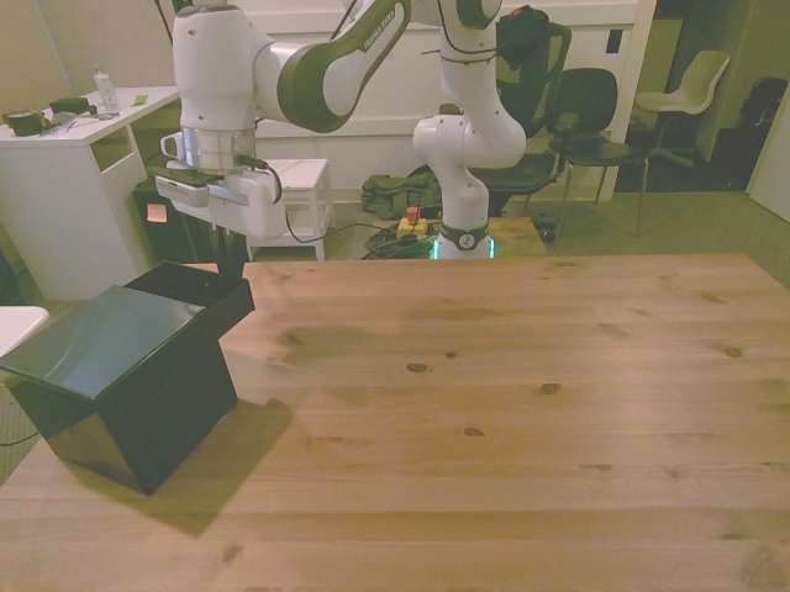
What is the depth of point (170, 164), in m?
0.64
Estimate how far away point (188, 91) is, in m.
0.54
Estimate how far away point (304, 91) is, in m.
0.54
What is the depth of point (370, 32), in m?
0.59
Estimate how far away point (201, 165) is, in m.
0.57
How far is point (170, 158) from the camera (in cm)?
63.0
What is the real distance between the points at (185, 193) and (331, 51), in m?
0.27
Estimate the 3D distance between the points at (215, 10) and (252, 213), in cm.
21.8
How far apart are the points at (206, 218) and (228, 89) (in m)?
0.18
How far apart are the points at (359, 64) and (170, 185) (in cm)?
30.5
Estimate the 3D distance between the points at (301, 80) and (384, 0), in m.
0.17
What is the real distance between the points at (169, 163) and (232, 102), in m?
0.14
